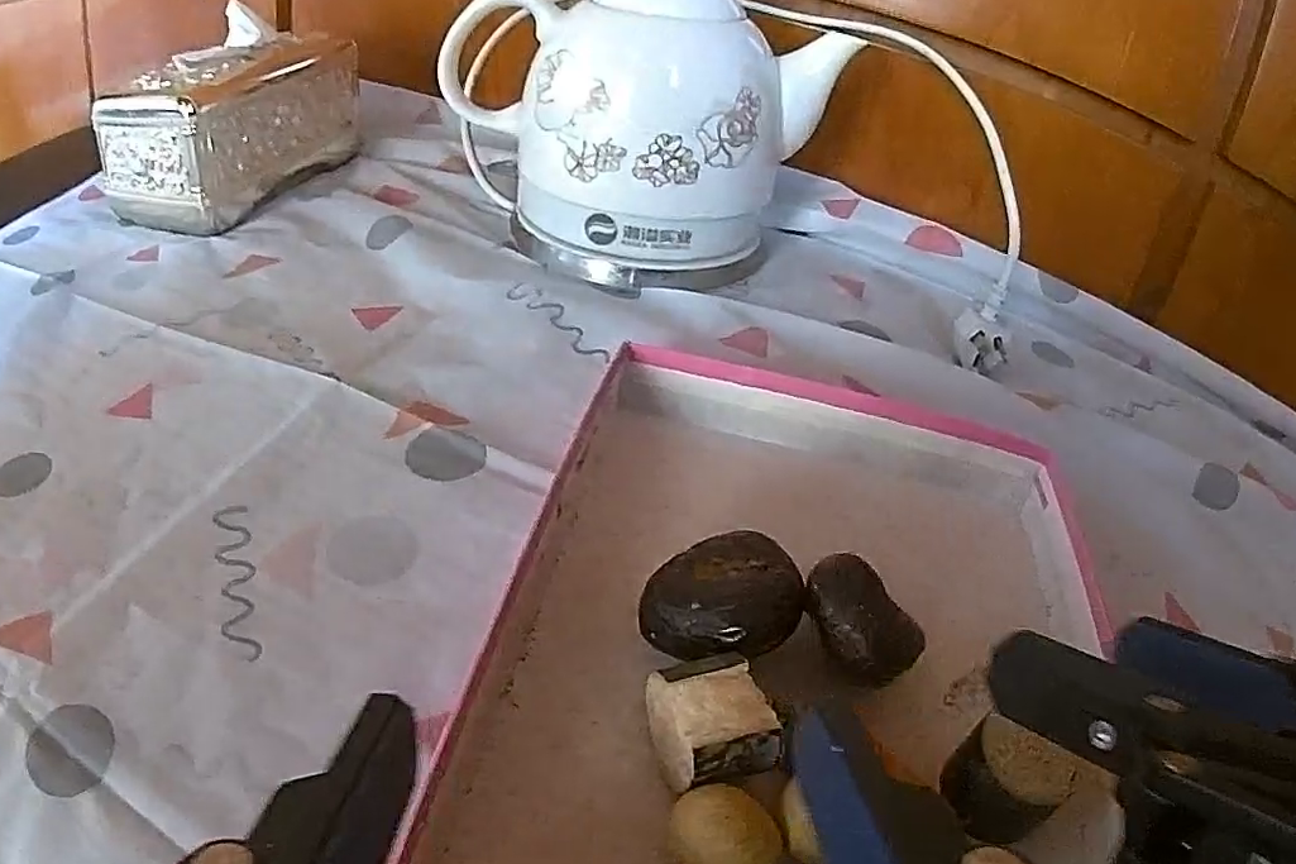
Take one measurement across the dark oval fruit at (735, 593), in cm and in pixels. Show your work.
Physical size ≈ 4.6 cm
Opposite edges: (640, 598), (805, 591)
Size in pixels = √((805 − 640)² + (598 − 591)²) = 165 px
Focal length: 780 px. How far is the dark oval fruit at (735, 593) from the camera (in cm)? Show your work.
Distance = focal length × physical size / size in pixels = 780 × 4.6 / 165 = 21.7 cm
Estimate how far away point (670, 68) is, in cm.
33.7
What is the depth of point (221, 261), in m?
0.397
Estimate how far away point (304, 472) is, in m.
0.273
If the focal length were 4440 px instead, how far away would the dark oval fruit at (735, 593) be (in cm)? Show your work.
Distance = focal length × physical size / size in pixels = 4440 × 4.6 / 165 = 123.8 cm
